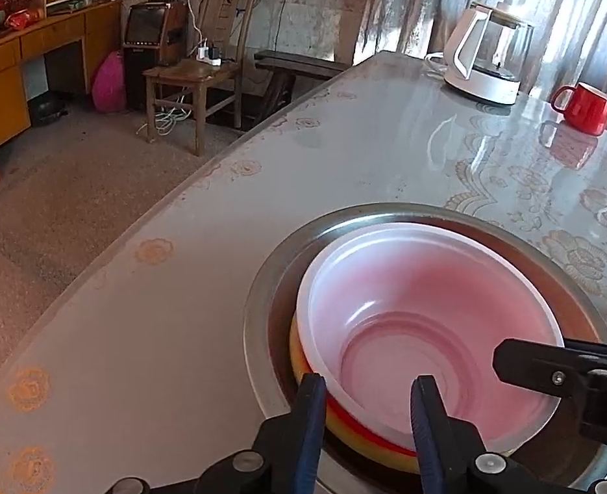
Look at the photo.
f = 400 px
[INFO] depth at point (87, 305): 21 cm.
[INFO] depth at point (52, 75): 227 cm.
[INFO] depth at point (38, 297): 119 cm.
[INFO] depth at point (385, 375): 18 cm.
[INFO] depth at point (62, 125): 221 cm.
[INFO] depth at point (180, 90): 210 cm.
